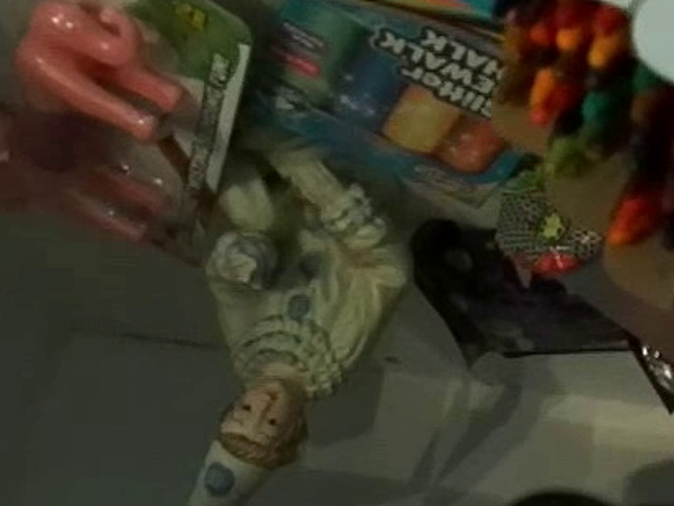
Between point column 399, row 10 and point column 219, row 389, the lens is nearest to point column 399, row 10.
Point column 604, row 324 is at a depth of 50.8 centimeters.
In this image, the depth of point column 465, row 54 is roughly 34.5 centimeters.
